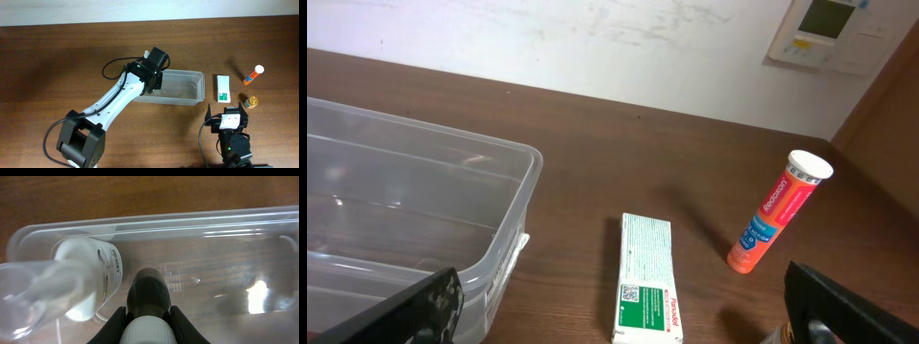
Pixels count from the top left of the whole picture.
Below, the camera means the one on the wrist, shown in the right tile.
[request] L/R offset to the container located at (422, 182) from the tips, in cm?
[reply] Left by 16.5 cm
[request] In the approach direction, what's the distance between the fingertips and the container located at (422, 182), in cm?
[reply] 16.8 cm
